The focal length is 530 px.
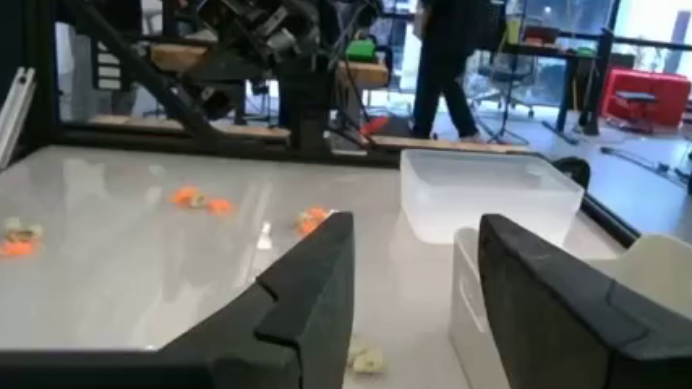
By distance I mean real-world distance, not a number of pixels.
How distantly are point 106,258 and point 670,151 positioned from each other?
13.788ft

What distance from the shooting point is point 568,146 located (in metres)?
3.559

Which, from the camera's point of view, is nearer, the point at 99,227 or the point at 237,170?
the point at 99,227

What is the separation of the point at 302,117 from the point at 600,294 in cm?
68.5

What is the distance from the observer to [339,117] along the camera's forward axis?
2.586ft

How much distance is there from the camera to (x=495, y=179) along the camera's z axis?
0.669m

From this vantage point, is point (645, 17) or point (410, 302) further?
point (645, 17)

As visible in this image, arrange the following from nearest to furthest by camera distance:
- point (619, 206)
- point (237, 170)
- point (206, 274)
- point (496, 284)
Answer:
point (496, 284) → point (206, 274) → point (237, 170) → point (619, 206)

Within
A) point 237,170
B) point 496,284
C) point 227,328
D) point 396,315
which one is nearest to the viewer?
point 227,328

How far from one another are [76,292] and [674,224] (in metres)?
2.815

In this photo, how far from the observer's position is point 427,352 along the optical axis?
37.7 cm

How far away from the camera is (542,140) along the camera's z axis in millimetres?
3641

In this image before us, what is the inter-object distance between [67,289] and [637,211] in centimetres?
283.2

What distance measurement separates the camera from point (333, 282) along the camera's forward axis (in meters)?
0.077

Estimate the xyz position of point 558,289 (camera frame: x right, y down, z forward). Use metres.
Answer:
(0.030, 0.013, 0.073)

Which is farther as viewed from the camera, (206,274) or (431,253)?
(431,253)

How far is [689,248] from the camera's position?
39.6 cm

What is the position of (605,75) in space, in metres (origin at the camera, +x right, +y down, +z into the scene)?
(1.924, -0.882, 3.718)

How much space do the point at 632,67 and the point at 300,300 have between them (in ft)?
14.576

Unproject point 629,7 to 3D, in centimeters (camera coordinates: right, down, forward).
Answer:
(209.3, -137.8, 364.1)

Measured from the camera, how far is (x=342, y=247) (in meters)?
0.089

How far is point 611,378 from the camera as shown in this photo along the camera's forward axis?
60mm

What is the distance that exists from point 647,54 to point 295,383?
14.764ft
